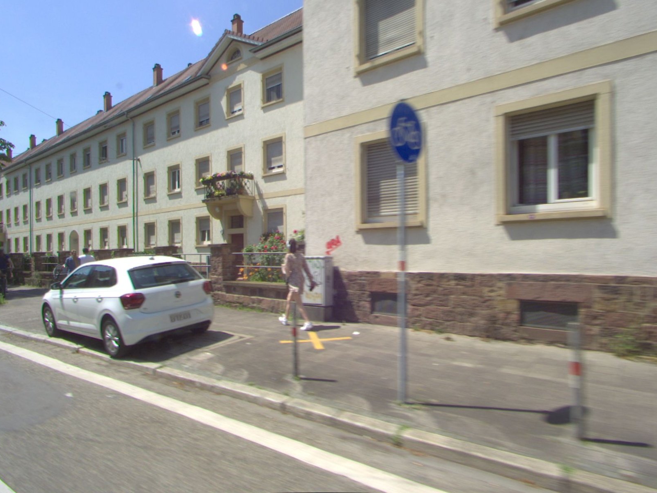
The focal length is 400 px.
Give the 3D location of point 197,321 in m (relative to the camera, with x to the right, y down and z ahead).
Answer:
(-2.17, 1.20, 6.63)

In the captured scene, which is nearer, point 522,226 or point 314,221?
point 522,226

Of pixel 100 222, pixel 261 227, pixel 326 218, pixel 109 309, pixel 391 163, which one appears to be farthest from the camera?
pixel 100 222

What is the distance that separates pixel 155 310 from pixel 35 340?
132 inches

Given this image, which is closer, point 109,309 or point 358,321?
point 109,309

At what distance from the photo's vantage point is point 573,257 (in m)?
5.83

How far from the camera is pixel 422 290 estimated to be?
23.6 ft

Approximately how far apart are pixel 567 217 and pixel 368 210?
11.4ft

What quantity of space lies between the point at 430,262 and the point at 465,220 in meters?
0.92

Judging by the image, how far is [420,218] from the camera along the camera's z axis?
7.45 meters

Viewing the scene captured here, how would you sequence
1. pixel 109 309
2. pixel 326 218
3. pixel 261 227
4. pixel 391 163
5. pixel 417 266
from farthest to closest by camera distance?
pixel 261 227 > pixel 326 218 > pixel 391 163 > pixel 417 266 > pixel 109 309

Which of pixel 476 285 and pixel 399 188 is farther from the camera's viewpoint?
pixel 399 188

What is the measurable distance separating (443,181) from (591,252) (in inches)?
95.9

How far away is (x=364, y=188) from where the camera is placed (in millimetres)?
8027

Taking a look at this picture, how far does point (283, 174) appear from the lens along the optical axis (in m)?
17.6

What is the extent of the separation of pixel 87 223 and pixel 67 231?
403 centimetres

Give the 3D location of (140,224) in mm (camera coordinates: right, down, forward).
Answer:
(-11949, -1341, 25375)

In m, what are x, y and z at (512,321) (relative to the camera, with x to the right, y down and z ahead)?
(2.83, 1.11, 6.25)

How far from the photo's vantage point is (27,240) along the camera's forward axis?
129ft

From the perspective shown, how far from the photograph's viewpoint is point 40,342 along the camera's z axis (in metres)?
7.36

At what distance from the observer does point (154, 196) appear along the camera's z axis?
2429 cm

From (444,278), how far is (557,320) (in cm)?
177

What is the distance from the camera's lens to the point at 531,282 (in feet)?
20.1
